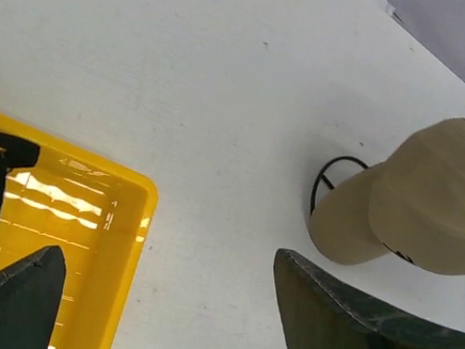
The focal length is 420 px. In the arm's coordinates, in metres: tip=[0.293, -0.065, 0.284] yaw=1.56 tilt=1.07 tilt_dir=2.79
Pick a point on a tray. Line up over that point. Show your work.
Tray: pixel (122, 233)
Where the gripper would land: (27, 251)
Offset right in the picture ≈ 0.076 m
Offset up in the picture ≈ 0.016 m
Picture right, in the arm's axes = (cos(yaw), sin(yaw)) = (cos(1.56), sin(1.56)) = (0.011, 1.000)
Picture up, in the arm's axes = (-sin(yaw), cos(yaw)) = (-1.000, 0.011)
Move = offset right · picture right + offset up · picture up = 0.076 · (0.011, 1.000) + 0.016 · (-1.000, 0.011) = (-0.015, 0.076) m
New position = tip + move = (0.293, -0.065) + (-0.015, 0.076) = (0.278, 0.011) m
Distance to move = √((-0.015)² + 0.076²) = 0.077 m
Lined up before moving (within 0.02 m)? 0.077 ≥ 0.02, so no
